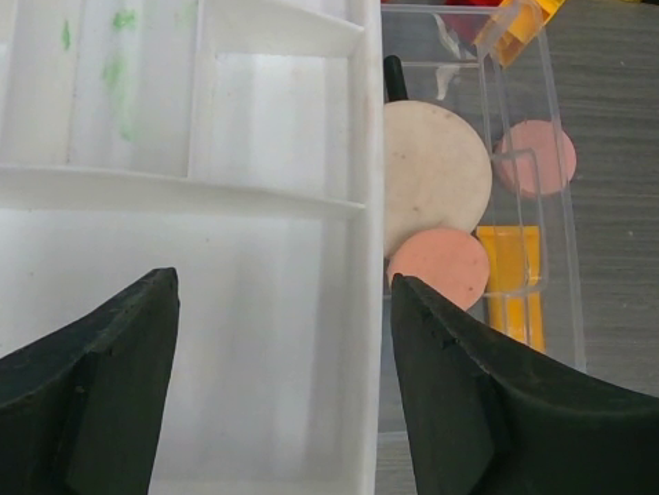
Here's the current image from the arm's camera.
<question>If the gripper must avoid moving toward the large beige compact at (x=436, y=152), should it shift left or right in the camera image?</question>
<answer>left</answer>
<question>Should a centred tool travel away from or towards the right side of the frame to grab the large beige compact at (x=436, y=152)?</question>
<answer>towards</answer>
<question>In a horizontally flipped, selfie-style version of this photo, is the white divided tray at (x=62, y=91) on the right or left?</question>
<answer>right</answer>
